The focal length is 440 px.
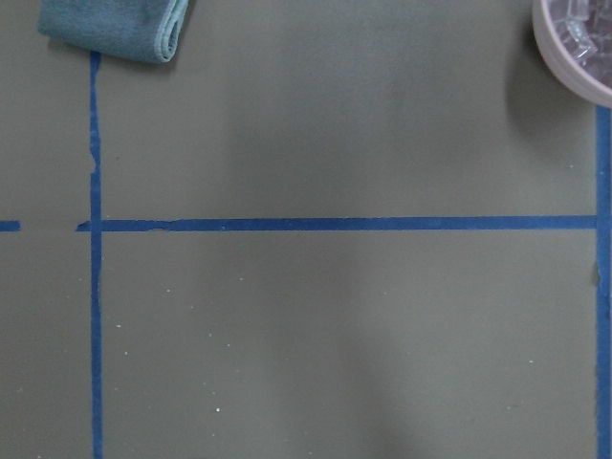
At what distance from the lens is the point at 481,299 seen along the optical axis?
334 millimetres

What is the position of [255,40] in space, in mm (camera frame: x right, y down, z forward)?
(-41, -151, 357)

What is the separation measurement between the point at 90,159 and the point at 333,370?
0.884 feet

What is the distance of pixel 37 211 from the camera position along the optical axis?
0.39 metres

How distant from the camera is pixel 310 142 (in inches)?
13.82

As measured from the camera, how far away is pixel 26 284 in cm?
38.7

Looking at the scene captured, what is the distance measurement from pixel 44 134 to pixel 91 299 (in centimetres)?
14.9

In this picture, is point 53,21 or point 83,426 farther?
point 83,426

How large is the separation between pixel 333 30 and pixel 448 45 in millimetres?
90

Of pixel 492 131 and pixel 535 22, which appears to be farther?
pixel 492 131

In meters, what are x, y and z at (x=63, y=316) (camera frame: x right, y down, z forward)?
(-0.211, 0.076, 0.382)

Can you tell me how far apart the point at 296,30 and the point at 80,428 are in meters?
0.38

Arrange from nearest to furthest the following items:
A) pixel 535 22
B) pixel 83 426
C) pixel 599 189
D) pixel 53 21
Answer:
1. pixel 535 22
2. pixel 599 189
3. pixel 53 21
4. pixel 83 426

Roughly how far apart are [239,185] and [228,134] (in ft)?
0.14

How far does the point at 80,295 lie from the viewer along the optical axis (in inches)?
14.96

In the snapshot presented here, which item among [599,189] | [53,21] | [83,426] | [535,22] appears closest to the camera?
[535,22]

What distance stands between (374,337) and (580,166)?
0.20 metres

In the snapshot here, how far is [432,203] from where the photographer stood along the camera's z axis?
338mm

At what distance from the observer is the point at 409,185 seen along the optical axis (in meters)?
0.34

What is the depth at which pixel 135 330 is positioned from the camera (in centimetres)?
37.3

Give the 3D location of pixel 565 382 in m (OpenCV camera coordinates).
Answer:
(0.191, 0.114, 0.326)

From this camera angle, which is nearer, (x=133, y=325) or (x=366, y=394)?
(x=366, y=394)

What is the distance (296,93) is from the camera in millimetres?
352
